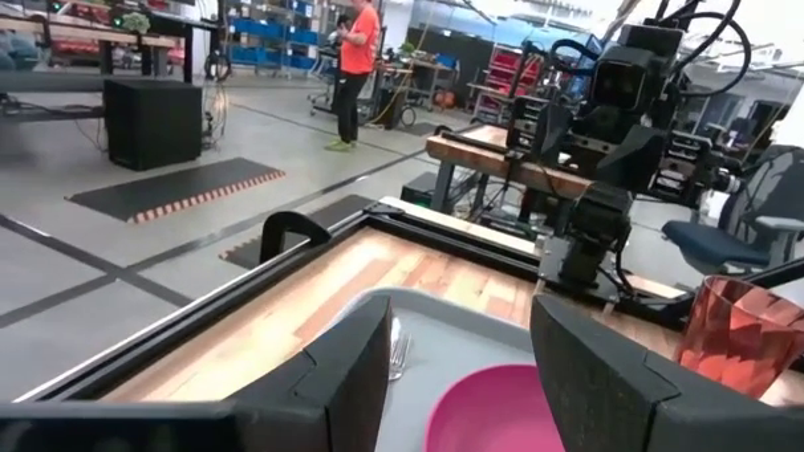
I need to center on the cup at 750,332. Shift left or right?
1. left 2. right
2.
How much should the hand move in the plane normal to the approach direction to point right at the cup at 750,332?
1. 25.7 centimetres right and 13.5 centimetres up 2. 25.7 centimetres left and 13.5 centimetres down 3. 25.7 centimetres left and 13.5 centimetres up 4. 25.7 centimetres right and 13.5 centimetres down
4.
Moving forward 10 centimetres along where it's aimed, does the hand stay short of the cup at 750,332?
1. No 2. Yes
2.
